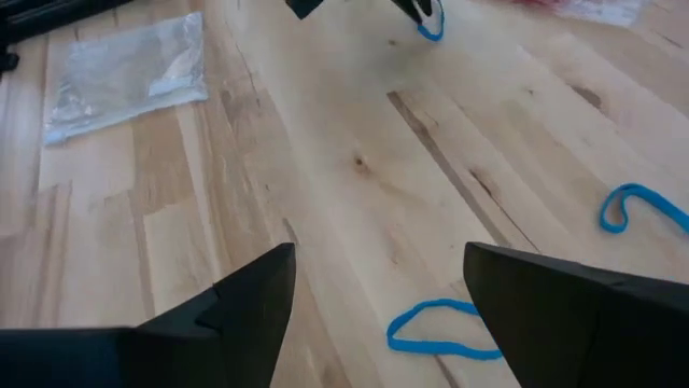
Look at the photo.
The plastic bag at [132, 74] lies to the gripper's left.
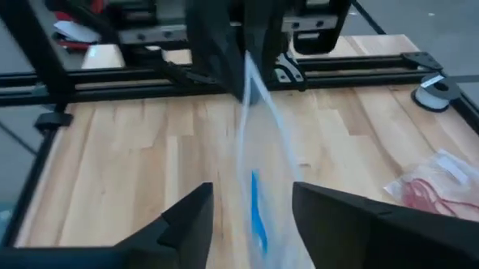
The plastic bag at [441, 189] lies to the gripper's right.
